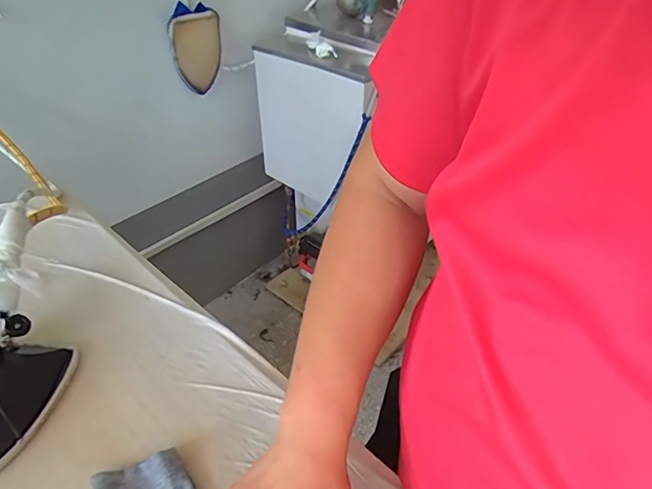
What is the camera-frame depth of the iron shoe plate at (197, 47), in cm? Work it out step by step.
Opposite edges: (198, 1), (205, 94)
Physical span parallel to the image plane ≈ 21.2 cm
Span in the image = √((205 - 198)² + (94 - 1)²) = 93 px
Focal length ≈ 480 px
Depth = focal length × physical span / span in the image = 480 × 21.2 / 93 = 109.4 cm
